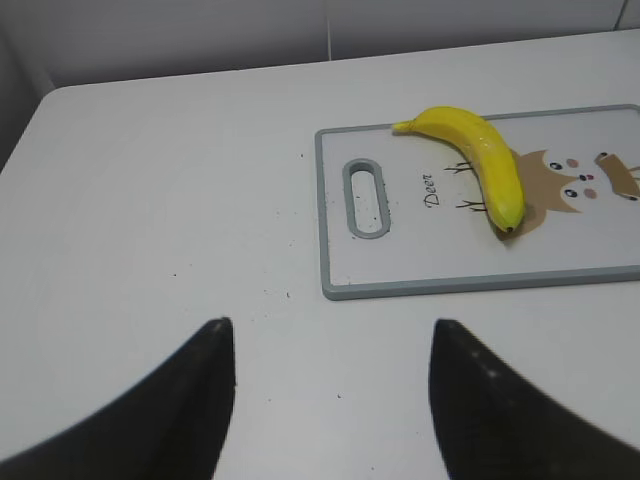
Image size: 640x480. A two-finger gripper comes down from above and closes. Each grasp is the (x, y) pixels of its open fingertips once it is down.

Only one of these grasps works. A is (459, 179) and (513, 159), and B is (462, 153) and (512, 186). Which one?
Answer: A

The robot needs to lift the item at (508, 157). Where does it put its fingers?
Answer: [[461, 201], [524, 175]]

